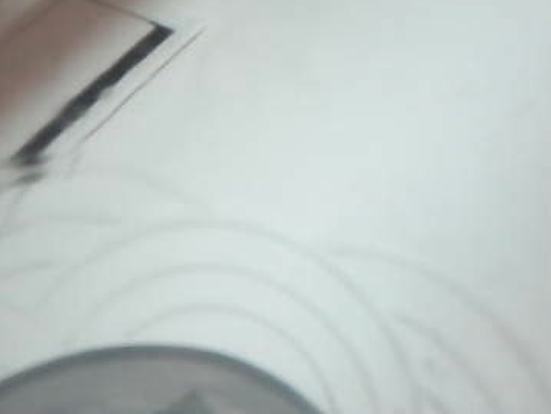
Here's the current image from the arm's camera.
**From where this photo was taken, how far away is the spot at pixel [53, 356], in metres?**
0.266 metres.

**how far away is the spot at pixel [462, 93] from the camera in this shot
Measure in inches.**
12.6 inches.

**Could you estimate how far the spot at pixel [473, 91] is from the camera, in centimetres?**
31.9 centimetres.

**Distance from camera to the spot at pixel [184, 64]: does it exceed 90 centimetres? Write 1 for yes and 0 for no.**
0

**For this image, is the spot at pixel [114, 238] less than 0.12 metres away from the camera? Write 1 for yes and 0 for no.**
0

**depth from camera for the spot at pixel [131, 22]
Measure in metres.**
0.393 metres.

